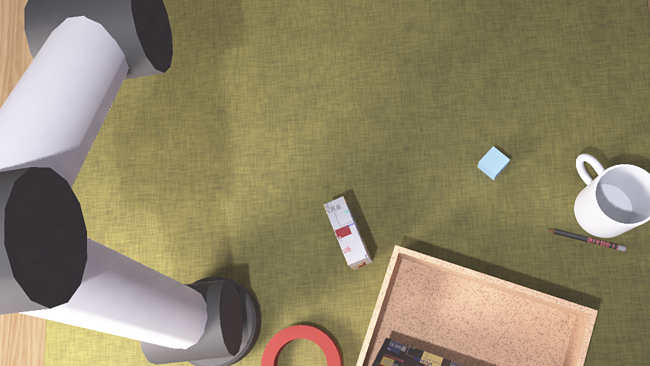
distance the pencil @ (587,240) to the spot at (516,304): 13 cm.
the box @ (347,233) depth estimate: 83 cm.
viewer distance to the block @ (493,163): 86 cm.
